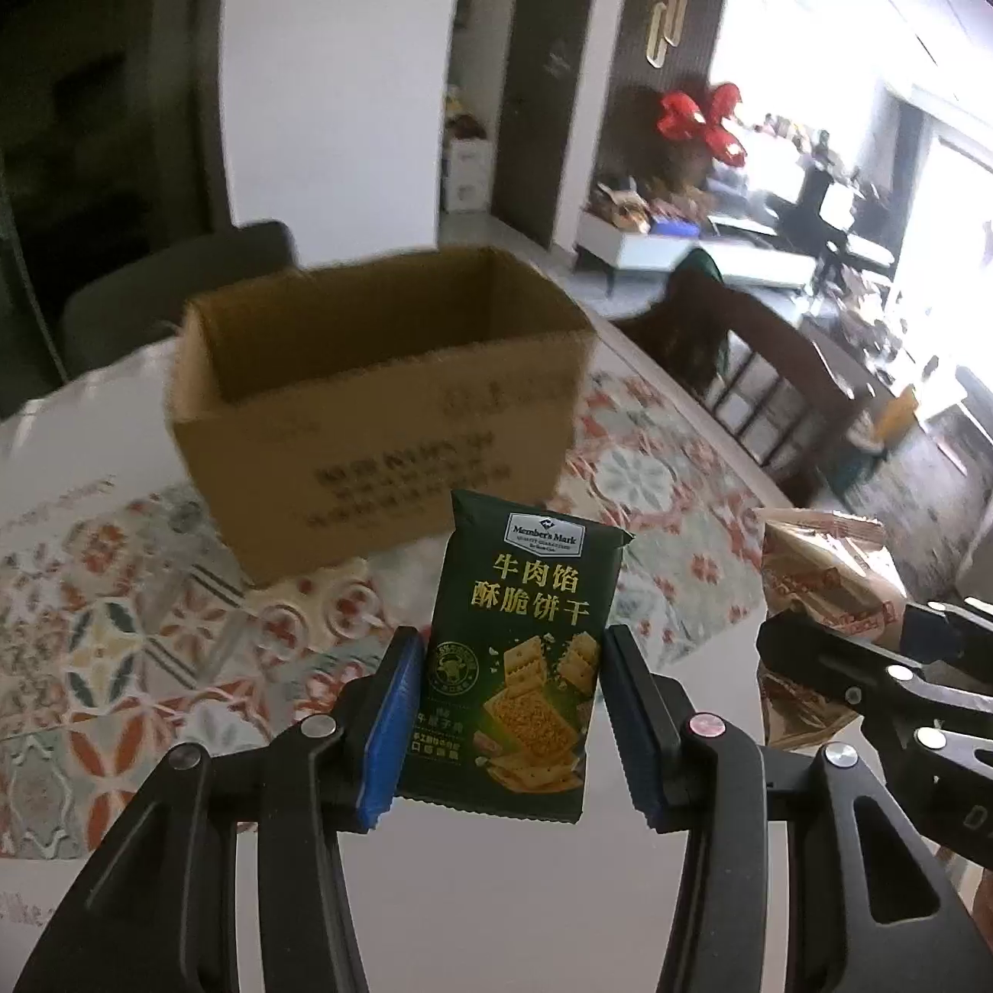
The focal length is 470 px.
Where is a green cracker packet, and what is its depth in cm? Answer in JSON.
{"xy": [518, 673], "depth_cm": 11.2}
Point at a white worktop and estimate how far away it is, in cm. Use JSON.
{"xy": [486, 899], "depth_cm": 19.0}
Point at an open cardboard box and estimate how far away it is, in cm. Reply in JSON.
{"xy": [379, 396], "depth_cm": 21.2}
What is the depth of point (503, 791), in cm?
10.5
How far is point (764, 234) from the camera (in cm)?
254.6
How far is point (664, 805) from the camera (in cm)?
6.4
